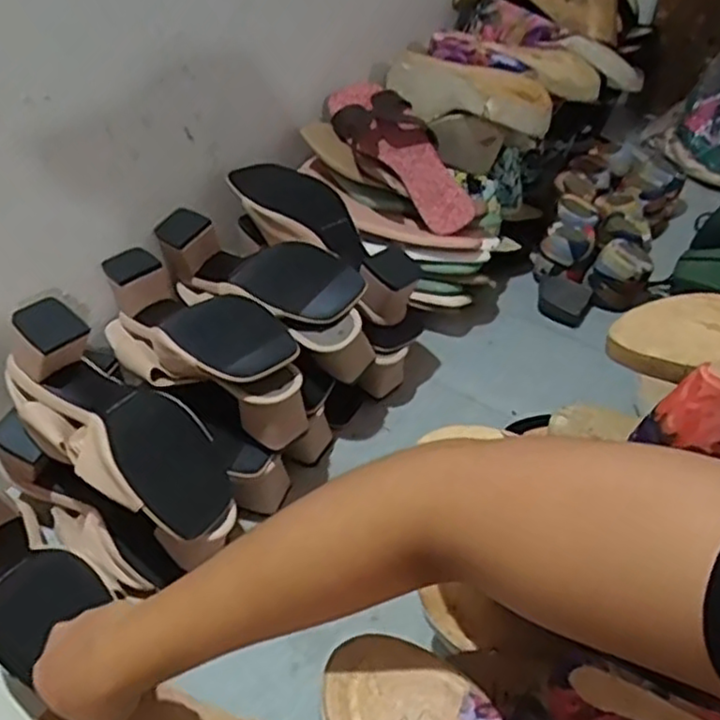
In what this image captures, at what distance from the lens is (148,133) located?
2.245ft

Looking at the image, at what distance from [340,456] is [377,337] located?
12.8 centimetres

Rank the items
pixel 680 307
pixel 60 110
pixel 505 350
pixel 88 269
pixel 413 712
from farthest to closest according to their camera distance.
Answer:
pixel 505 350
pixel 88 269
pixel 60 110
pixel 680 307
pixel 413 712

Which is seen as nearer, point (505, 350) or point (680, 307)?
point (680, 307)

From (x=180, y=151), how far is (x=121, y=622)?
50.3 cm

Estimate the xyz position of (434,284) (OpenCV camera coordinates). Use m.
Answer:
(0.085, -0.086, 0.801)

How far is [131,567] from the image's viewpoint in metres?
0.59

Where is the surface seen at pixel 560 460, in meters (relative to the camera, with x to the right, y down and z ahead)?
(0.078, 0.039, 0.275)

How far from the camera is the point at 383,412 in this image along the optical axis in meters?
0.76

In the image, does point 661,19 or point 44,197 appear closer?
point 44,197

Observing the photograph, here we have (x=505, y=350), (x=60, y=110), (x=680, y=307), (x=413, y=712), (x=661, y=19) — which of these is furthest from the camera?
(x=661, y=19)

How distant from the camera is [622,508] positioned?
0.787 feet

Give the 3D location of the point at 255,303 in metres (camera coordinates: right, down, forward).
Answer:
(-0.098, -0.053, 0.655)

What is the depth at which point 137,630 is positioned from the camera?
365mm

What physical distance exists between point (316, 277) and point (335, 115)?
0.935ft

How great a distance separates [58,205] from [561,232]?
0.57m

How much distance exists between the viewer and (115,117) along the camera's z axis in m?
0.65

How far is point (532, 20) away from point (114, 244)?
641mm

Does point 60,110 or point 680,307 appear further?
point 60,110

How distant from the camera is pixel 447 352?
81.7 cm

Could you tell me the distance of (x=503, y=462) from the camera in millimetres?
288

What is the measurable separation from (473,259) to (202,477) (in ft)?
1.27

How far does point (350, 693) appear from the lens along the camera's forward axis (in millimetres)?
337
